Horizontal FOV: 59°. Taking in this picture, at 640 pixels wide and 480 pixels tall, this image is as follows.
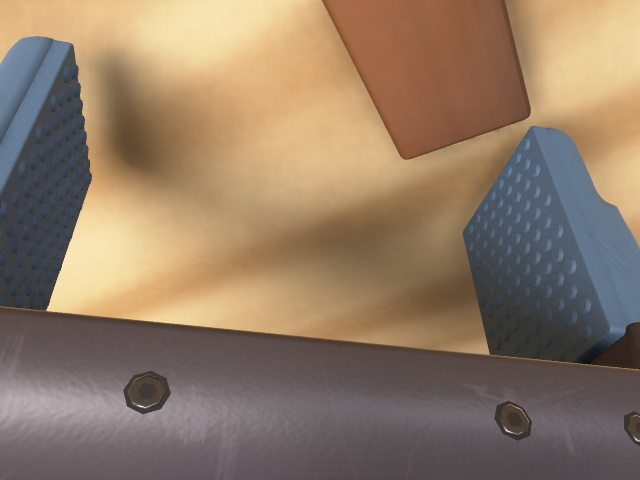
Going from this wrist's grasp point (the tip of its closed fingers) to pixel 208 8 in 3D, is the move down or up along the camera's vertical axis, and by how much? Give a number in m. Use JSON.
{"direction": "up", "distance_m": 0.028}

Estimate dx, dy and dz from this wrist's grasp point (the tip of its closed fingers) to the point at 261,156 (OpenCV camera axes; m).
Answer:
(-0.011, -0.002, 0.018)

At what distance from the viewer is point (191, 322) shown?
213mm

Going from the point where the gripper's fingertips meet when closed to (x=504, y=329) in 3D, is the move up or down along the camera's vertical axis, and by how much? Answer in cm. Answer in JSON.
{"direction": "down", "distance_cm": 3.9}

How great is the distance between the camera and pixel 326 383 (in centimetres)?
6.6

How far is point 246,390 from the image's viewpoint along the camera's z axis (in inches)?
2.50

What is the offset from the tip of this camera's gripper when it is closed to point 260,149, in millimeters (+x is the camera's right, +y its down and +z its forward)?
(-11, -3, 16)

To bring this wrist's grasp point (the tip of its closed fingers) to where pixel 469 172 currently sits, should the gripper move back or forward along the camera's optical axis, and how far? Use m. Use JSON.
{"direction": "forward", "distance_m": 0.023}

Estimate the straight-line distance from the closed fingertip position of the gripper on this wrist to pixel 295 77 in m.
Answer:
0.02

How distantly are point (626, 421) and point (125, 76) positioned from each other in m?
0.12

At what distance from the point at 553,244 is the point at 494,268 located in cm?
2.3

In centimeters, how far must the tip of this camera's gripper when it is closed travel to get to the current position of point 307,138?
1.5

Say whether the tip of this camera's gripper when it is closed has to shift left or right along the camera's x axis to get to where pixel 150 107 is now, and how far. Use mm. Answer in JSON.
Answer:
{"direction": "left", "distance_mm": 36}

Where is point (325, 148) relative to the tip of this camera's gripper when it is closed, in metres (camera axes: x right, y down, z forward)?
(0.006, -0.004, 0.016)

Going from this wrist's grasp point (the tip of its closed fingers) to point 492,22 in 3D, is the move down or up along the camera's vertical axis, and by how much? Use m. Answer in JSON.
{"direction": "up", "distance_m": 0.020}

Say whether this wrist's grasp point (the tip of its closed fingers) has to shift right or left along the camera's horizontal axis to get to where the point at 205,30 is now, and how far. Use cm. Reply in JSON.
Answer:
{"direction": "left", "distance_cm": 2.0}

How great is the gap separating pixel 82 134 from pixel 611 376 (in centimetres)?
10.8

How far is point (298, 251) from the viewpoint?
0.590 feet

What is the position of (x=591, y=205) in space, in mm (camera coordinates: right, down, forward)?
(52, -7, 109)

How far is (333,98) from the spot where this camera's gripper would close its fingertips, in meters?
0.02
